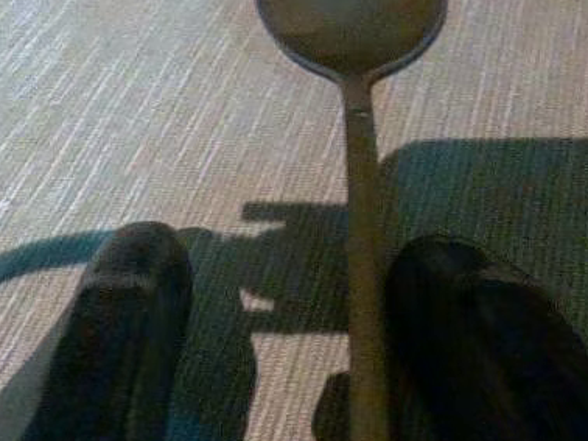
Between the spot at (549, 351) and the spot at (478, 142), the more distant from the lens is the spot at (478, 142).
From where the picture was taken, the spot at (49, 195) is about 12.1 cm away.
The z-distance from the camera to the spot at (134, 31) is 14.4 cm.
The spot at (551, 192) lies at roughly 12.0 cm from the camera.
